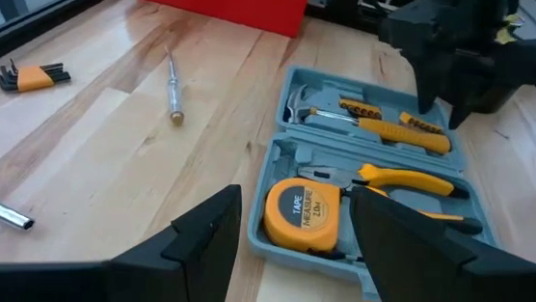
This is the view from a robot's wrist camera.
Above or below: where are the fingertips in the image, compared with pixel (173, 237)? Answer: above
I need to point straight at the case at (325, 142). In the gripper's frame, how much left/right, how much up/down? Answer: right 0.040 m, then down 0.047 m
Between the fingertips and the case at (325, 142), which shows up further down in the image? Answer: the fingertips
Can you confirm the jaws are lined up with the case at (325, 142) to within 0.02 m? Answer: nope
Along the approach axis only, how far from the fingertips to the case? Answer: about 0.192 m
